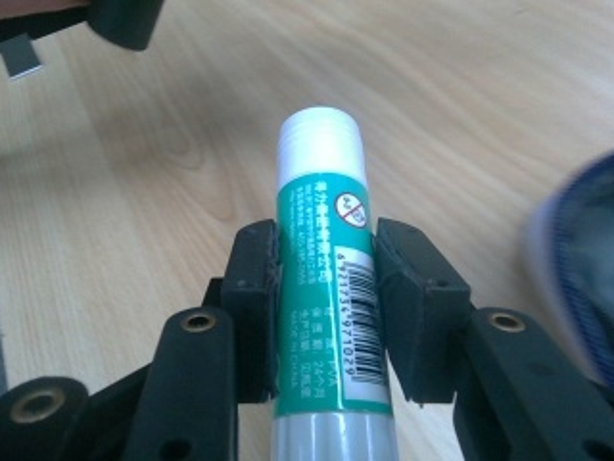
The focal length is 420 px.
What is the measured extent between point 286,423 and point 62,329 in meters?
0.120

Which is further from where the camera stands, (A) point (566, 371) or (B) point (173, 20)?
(B) point (173, 20)

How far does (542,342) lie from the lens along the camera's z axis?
2.53 inches

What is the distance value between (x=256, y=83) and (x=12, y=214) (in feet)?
0.453

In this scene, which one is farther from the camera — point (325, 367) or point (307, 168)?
point (307, 168)

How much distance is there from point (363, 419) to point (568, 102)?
197mm

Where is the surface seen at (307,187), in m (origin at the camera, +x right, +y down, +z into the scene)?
(0.000, -0.010, 0.095)

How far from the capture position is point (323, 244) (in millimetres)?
87

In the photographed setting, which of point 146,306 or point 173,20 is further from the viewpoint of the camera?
point 173,20

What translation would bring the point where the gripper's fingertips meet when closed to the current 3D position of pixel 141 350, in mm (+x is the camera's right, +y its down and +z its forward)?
(-63, 36, 33)

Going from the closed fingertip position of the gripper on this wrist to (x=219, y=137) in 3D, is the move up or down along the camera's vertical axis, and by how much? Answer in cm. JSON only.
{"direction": "up", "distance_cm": 5.3}

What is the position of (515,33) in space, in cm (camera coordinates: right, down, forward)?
(11.6, -11.0, 23.6)

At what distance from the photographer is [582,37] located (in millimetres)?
229

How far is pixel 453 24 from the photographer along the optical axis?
0.246 m

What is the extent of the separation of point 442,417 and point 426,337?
0.069 metres

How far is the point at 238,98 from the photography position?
22.3 cm

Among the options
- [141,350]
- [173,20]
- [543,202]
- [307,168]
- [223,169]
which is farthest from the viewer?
[173,20]

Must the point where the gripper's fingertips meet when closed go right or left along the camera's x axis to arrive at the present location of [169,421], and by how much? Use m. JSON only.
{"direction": "left", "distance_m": 0.021}

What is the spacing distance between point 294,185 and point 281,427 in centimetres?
5.1

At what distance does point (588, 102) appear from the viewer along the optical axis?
7.87 inches

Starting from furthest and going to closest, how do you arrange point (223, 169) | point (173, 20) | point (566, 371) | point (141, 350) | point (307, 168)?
1. point (173, 20)
2. point (223, 169)
3. point (141, 350)
4. point (307, 168)
5. point (566, 371)

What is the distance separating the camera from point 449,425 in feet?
0.410

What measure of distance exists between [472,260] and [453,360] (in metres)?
0.092

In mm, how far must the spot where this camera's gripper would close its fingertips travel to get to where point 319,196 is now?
24

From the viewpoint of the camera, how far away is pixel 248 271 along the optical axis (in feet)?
0.248

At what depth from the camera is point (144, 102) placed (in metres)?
0.228

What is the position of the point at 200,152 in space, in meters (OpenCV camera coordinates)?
(-0.052, -0.038, 0.201)
